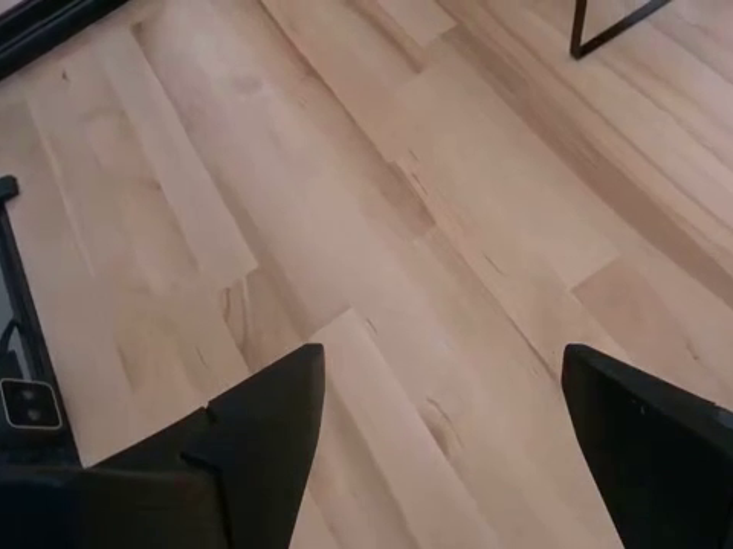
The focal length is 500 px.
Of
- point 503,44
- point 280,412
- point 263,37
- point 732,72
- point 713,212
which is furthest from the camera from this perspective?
point 263,37

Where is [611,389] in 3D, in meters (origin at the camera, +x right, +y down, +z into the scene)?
(0.043, 0.020, 0.083)

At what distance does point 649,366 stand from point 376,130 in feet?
0.955

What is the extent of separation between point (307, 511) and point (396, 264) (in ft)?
0.617

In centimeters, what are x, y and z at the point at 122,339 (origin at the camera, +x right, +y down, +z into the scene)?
(-20.3, 5.5, 43.0)

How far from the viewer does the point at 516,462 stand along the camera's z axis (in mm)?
316

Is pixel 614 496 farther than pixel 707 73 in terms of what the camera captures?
No

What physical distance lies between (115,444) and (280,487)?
377 millimetres

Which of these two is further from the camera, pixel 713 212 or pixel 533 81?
pixel 533 81

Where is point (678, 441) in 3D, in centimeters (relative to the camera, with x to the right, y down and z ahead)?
(4.4, 2.4, 6.6)

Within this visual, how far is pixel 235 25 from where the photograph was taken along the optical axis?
0.543 m

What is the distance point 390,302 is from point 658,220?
20.8 centimetres

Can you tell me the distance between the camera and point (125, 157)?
0.510 meters

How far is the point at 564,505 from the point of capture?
300 millimetres

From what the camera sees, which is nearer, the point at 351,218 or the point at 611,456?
the point at 611,456

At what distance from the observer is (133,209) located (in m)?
0.482

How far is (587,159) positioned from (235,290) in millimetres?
304

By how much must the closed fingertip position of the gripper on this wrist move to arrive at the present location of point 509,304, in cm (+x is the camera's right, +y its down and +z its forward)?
(8.6, 0.3, 24.7)

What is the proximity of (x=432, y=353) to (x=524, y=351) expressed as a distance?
6.5 cm

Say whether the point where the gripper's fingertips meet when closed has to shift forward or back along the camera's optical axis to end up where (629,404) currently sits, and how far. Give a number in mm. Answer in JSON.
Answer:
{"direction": "back", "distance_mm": 30}

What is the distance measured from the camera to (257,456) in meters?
0.070

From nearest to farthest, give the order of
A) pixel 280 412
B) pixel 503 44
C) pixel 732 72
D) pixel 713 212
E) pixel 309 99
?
1. pixel 280 412
2. pixel 713 212
3. pixel 732 72
4. pixel 503 44
5. pixel 309 99

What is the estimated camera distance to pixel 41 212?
1.678 ft

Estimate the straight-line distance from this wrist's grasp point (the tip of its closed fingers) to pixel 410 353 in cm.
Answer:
25.7

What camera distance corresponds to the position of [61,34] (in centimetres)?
60.2

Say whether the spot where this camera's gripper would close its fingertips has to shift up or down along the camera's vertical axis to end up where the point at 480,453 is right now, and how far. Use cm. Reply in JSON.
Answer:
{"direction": "down", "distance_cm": 10.0}

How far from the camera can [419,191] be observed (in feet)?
1.343
